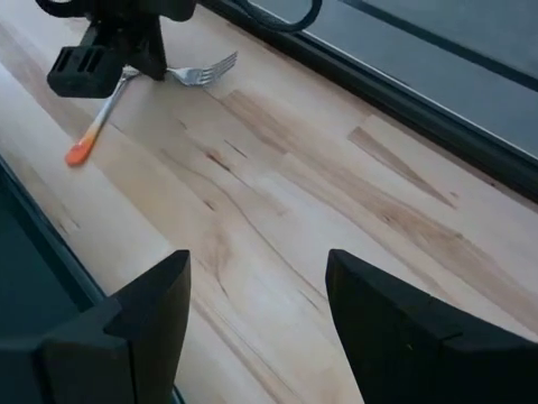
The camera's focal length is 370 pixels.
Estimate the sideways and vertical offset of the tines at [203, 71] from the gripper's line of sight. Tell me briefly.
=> 3.4cm left and 5.2cm up in the tool frame.
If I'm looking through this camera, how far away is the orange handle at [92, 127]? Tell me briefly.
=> Roughly 35.3cm from the viewpoint.
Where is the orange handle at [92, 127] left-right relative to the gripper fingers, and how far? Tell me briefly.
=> Around 13.9cm left.
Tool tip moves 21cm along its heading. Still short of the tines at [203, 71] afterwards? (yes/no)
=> Yes
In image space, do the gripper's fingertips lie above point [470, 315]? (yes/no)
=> Yes.
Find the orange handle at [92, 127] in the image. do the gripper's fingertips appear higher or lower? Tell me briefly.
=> In the image, the gripper's fingertips appear lower than the orange handle at [92, 127].
